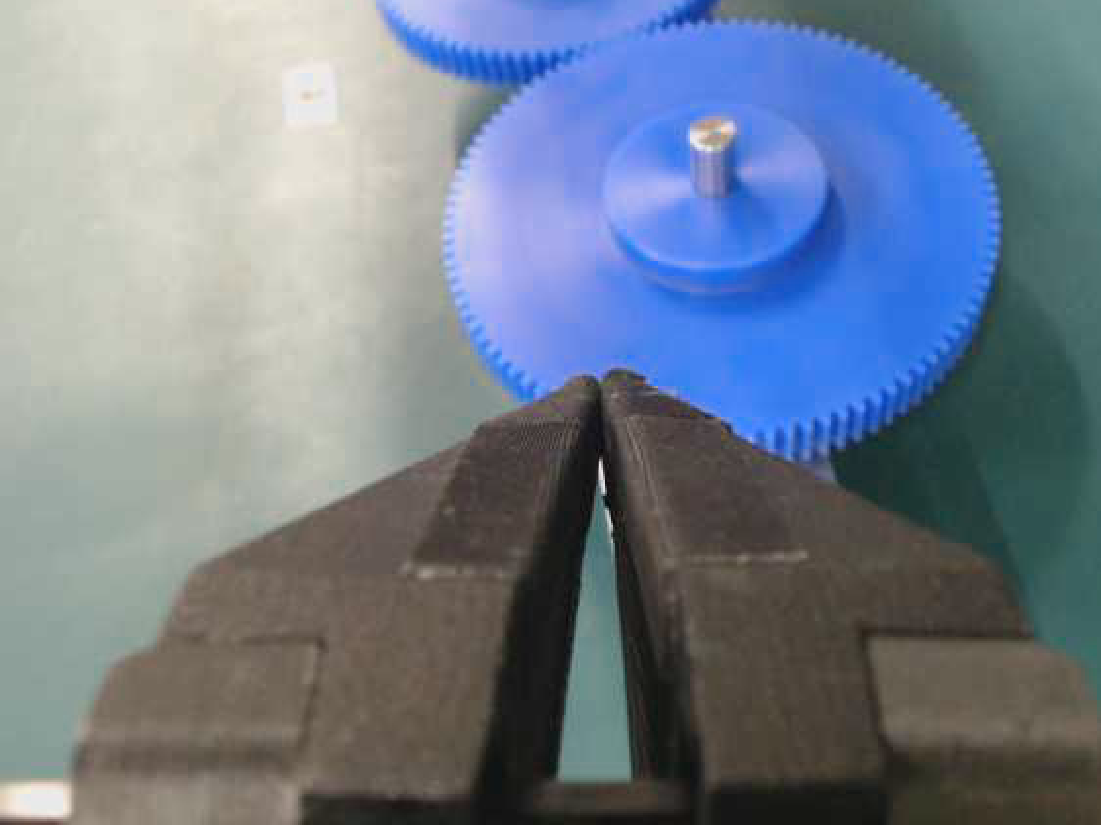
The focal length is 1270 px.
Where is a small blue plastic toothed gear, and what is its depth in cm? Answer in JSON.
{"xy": [804, 291], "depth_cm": 33.3}
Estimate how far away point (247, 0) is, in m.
0.503
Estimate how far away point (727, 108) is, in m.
0.355
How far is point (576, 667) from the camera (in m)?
0.332
